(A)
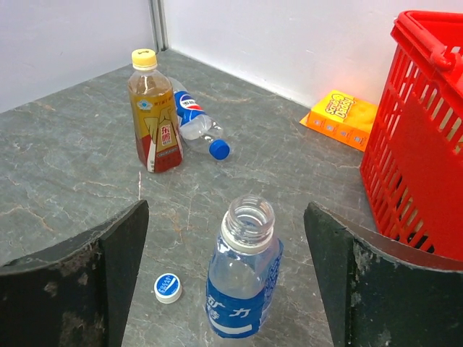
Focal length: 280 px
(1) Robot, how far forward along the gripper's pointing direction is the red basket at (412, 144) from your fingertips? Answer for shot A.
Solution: Measured along the approach axis, the fingertips are short of the red basket at (412, 144) by 13.3 centimeters.
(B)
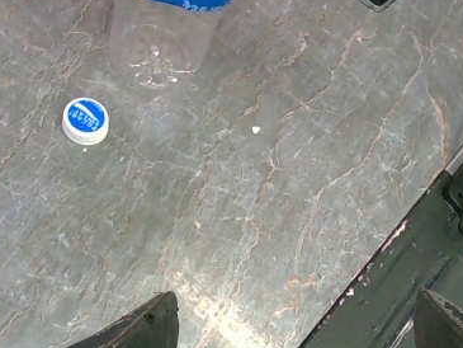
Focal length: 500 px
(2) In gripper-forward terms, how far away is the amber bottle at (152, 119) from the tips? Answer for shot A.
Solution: The approach depth from the fingertips to the amber bottle at (152, 119) is about 22.7 centimeters.
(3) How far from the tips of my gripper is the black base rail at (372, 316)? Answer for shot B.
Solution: Distance from the claw tips to the black base rail at (372, 316) is estimated at 29.2 centimeters.
